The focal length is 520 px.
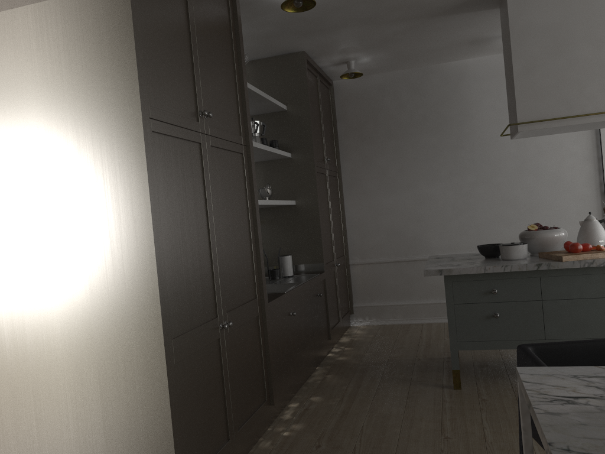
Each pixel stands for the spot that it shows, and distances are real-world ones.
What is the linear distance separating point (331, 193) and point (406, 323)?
1.42 meters

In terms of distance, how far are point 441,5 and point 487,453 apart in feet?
8.75

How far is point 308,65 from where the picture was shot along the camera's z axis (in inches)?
167

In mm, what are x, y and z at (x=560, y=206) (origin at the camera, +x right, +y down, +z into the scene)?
(2252, -183, 4575)

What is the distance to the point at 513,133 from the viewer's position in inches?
134

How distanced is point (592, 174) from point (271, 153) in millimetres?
2816

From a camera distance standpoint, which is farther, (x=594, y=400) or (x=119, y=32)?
(x=119, y=32)

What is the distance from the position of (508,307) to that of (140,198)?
85.1 inches

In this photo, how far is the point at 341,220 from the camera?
16.4 feet

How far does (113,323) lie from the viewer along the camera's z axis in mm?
1835

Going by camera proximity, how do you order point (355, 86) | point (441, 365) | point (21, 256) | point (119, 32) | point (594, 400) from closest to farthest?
point (594, 400) → point (119, 32) → point (21, 256) → point (441, 365) → point (355, 86)

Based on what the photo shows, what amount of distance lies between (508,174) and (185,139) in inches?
136

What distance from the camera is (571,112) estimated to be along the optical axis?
3.09 metres

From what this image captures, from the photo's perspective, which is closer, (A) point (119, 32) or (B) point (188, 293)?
(A) point (119, 32)

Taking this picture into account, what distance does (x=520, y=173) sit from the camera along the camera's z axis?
465 centimetres

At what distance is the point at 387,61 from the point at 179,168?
3.05 meters

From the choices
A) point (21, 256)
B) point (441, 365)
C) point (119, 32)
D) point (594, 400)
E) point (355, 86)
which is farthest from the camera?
point (355, 86)

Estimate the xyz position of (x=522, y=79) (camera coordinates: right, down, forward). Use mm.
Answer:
(1324, -887, 3153)

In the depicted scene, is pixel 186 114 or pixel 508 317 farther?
pixel 508 317

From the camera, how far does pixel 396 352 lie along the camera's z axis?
3982 mm

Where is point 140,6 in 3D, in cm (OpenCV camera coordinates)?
(-58, -79, 188)

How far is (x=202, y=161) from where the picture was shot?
2.24m

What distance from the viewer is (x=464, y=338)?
3.04m
